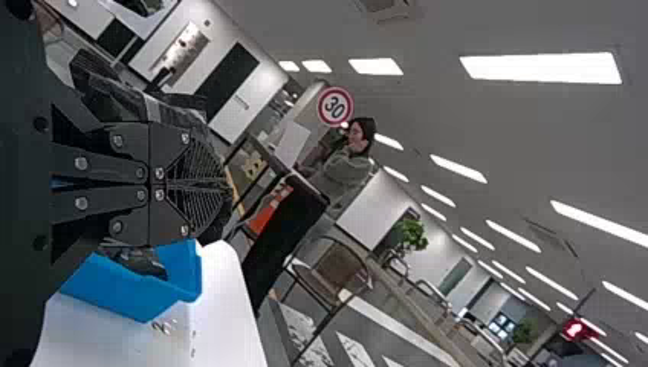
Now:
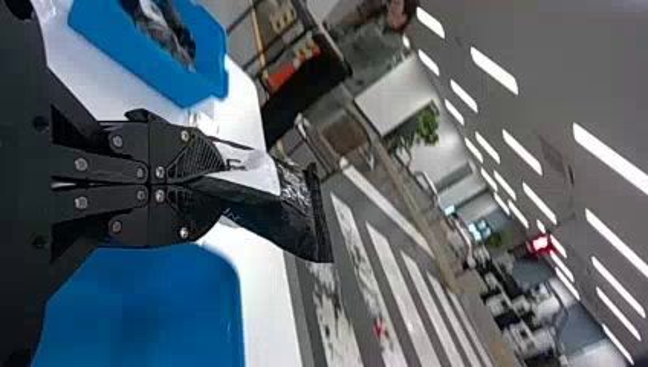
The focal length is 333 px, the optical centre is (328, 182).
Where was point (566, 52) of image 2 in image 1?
[516, 141]
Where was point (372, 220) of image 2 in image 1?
[387, 351]
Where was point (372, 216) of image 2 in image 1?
[385, 344]
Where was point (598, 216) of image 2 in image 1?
[618, 286]
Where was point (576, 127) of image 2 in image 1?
[555, 202]
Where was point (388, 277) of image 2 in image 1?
out of view
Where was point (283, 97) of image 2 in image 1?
[266, 242]
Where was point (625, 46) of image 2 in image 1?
[564, 127]
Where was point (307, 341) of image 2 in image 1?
out of view
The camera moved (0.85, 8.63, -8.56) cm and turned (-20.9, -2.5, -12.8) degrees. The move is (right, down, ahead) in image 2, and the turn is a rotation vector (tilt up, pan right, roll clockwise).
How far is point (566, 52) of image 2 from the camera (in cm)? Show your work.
Same point in image 1: (516, 141)
Lens distortion: small
Corrected for the turn = (516, 141) rotated by (20.9, 2.5, 12.8) degrees = (575, 57)
Disparity in x = 575 − 566 = 9 px, too small to triangulate
Depth by eye ≈ 319.1 cm
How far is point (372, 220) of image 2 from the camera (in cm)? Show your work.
Same point in image 1: (387, 351)
Lens distortion: small
Corrected for the turn = (387, 351) rotated by (20.9, 2.5, 12.8) degrees = (373, 228)
Disparity in y = 228 − 220 = 8 px, too small to triangulate
Depth by eye ≈ 414.8 cm
